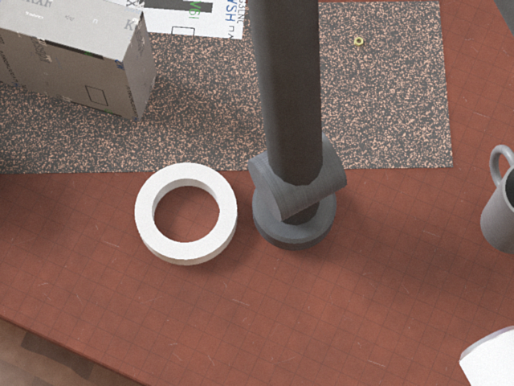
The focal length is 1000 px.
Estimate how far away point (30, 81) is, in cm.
116.3
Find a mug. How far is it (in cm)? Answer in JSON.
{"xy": [499, 205], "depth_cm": 104.6}
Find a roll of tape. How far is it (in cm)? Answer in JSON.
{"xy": [173, 181], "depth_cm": 112.7}
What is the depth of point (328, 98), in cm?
118.5
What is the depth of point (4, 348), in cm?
180.8
